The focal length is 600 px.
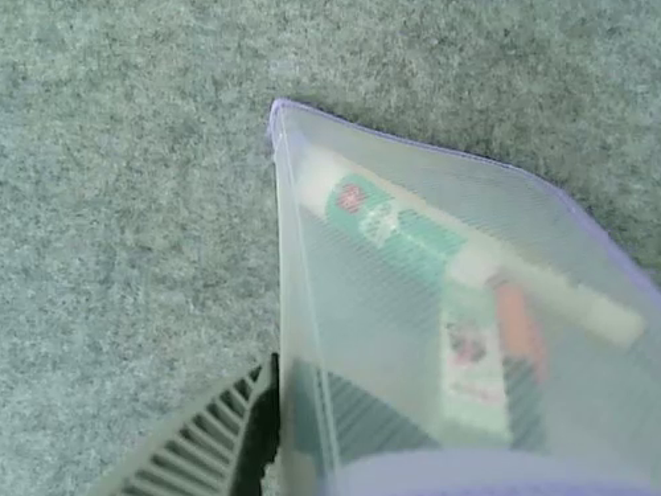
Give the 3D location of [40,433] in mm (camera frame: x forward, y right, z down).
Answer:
(250, -122, 78)

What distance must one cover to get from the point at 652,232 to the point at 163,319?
225 millimetres

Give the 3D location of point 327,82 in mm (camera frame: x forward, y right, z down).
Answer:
(264, -1, -72)

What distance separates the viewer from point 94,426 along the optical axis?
0.25m

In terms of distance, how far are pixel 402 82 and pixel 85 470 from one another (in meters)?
0.22

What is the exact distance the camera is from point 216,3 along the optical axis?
0.26 m

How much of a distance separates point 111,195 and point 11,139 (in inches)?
1.79

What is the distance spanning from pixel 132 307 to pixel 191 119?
0.08 metres

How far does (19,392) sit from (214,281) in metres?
0.09

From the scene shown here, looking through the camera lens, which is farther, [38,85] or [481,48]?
[481,48]

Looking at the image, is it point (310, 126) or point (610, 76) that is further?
point (610, 76)

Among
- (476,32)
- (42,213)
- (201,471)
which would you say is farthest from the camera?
(476,32)

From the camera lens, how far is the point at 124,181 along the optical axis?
10.01 inches

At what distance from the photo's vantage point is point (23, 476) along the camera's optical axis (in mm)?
249

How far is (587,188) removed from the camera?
276mm

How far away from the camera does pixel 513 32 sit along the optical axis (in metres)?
0.27

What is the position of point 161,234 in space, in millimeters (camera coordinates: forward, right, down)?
(256, -72, -6)

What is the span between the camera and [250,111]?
26.0 cm

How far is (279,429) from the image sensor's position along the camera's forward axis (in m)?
0.12

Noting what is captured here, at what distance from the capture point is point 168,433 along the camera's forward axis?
10.0cm

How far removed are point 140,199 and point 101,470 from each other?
11.7 cm

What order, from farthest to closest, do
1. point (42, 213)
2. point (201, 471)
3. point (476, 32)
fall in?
point (476, 32), point (42, 213), point (201, 471)
